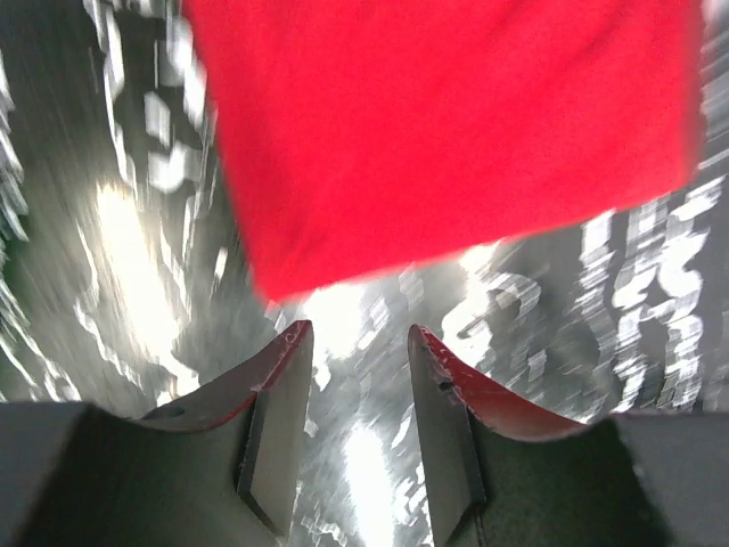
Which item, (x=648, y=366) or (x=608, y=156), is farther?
(x=648, y=366)

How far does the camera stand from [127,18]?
6.86 inches

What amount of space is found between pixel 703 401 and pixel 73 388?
454mm

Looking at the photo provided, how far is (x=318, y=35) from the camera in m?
0.186

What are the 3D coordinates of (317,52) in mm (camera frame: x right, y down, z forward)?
(-21, -95, 188)

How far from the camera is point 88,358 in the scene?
0.690ft

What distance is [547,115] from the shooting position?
21.5 cm

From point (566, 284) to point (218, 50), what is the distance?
237mm

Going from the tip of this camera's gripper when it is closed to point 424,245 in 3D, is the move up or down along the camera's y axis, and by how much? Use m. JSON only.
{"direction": "up", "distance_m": 0.035}

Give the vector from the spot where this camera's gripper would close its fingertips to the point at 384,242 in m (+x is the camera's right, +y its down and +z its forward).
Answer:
(0.011, -0.036, 0.064)

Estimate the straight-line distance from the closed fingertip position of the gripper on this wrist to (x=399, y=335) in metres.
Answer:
0.112

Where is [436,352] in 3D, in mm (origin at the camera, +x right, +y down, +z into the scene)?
(18, 19, 114)

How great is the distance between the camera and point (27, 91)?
0.566 ft

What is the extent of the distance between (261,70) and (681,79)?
0.711 feet

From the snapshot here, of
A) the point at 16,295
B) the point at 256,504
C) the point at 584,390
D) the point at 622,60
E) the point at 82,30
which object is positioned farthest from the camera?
the point at 584,390

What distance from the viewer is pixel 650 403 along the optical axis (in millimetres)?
347

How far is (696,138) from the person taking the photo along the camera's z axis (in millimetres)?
275

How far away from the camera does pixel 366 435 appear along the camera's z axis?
274 millimetres

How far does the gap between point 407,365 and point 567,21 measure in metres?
0.196

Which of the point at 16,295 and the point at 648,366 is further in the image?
the point at 648,366

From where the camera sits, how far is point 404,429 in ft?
0.922

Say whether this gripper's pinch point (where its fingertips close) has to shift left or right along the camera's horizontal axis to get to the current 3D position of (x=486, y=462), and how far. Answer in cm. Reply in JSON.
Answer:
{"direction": "right", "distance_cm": 1.7}

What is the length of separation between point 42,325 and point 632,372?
373 mm

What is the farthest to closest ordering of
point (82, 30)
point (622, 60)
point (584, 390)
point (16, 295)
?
point (584, 390), point (622, 60), point (16, 295), point (82, 30)

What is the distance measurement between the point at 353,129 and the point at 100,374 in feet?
0.553

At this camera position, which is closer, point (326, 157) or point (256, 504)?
point (256, 504)

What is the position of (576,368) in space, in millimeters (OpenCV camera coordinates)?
(148, 64, 310)
